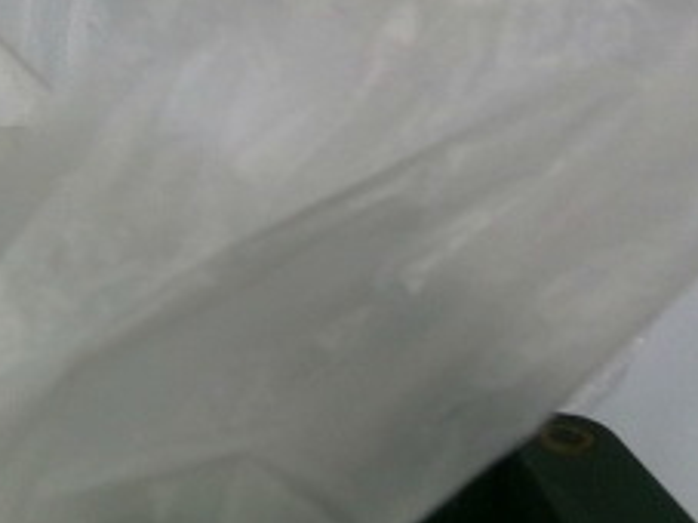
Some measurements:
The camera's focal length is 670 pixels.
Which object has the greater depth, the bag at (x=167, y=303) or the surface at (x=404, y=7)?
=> the surface at (x=404, y=7)
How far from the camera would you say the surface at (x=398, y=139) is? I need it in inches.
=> roughly 6.0 inches
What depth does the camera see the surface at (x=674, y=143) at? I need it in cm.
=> roughly 16.1 centimetres
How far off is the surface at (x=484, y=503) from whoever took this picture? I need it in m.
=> roughly 0.075 metres
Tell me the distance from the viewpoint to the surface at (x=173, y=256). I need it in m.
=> roughly 0.139 metres
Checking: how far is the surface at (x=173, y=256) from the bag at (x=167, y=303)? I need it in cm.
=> roughly 1.0 centimetres
